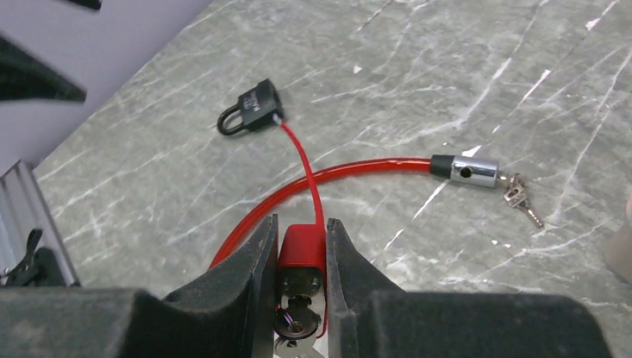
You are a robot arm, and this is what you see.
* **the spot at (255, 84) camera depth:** 51.5 centimeters
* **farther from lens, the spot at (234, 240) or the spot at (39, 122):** the spot at (39, 122)
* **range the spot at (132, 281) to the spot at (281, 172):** 22.0 centimeters
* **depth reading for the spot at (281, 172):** 43.9 centimeters
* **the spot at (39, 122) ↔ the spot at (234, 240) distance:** 42.7 centimeters
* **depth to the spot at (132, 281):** 44.4 centimeters
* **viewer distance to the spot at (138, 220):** 48.1 centimeters
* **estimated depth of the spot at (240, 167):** 46.2 centimeters
